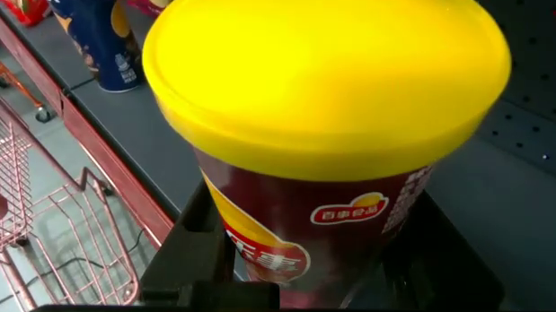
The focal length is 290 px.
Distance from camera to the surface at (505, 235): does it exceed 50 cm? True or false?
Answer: false
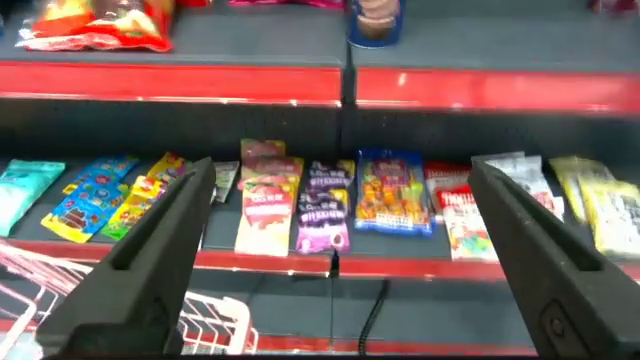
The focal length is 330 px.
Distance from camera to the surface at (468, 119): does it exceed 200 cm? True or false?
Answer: false
